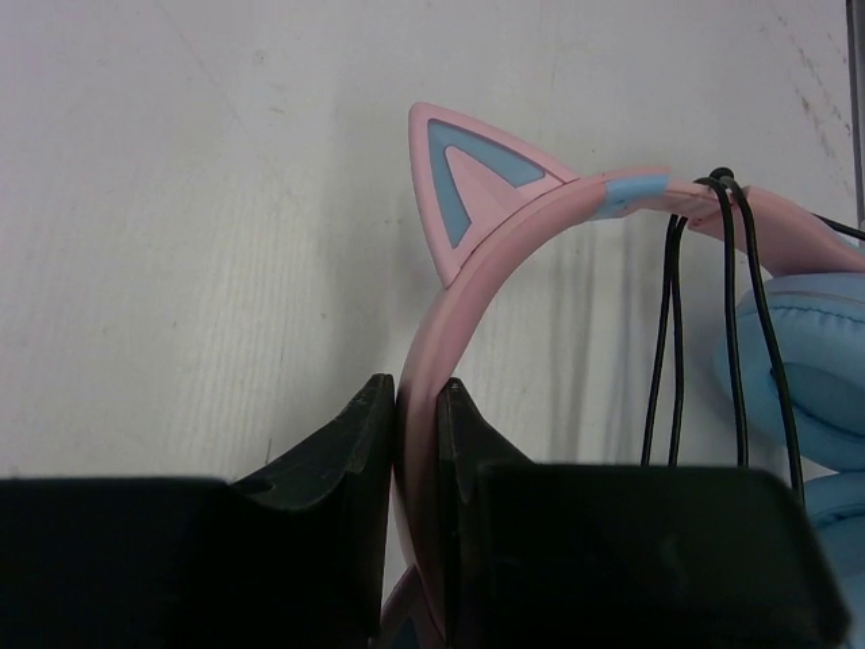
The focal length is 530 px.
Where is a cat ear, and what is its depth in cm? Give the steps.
Position in the image: (476, 175)
Edges: (411, 111), (503, 221)
Size in the image = √((503 − 411)² + (221 − 111)²) = 143 px
Real size ≈ 4.1 cm
Distance from the camera = focal length × real size ÷ size in the image = 530 × 4.1 ÷ 143 = 15.2 cm
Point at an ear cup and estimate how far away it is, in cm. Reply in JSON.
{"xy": [818, 310], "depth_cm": 16.8}
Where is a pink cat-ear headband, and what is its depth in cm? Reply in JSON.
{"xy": [493, 196], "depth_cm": 14.4}
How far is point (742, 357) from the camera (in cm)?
19.3
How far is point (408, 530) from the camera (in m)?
0.125
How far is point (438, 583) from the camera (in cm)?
12.3
